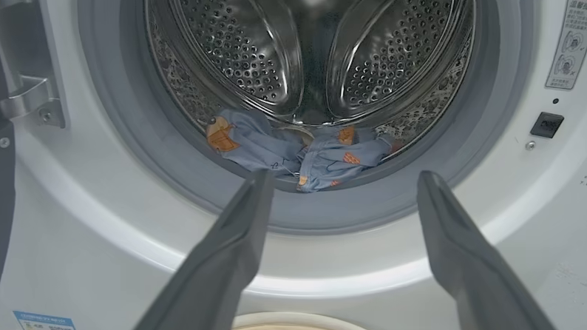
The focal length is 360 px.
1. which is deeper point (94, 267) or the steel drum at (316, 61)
the steel drum at (316, 61)
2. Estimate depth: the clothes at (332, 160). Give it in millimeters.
around 415 mm
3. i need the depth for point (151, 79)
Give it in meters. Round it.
around 0.34 m
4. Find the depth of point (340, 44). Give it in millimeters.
around 619 mm
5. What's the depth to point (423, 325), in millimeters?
around 448 mm
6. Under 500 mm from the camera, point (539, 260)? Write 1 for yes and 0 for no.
1
